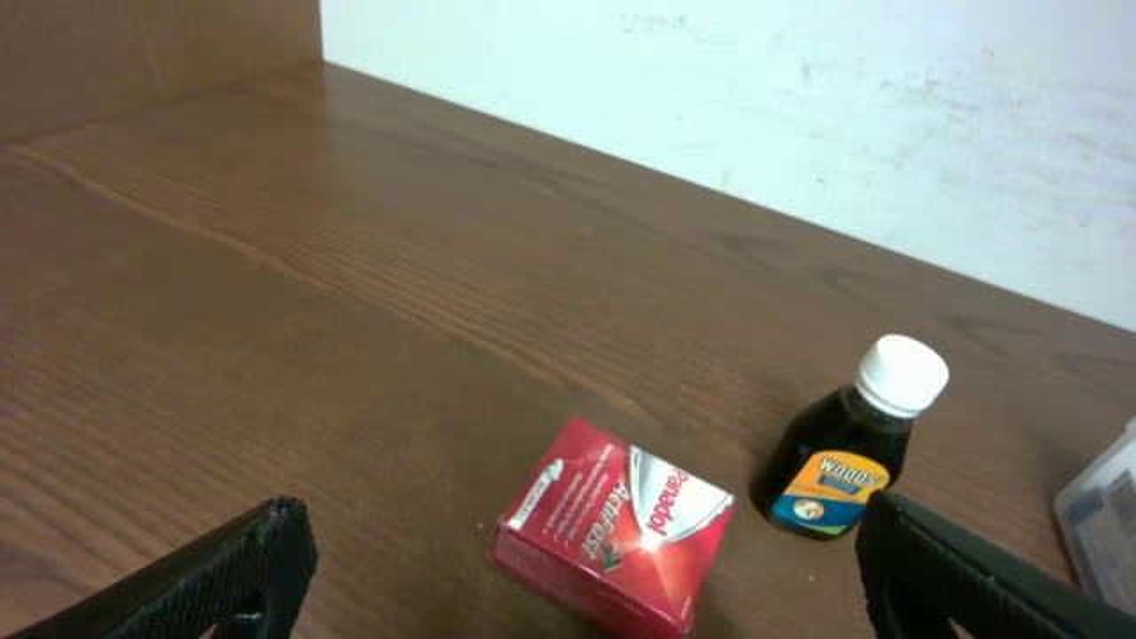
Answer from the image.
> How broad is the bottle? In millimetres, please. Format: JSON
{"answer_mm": 47}
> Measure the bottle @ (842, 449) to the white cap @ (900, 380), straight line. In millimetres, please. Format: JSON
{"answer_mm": 42}
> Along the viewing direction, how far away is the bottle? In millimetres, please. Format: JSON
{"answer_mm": 254}
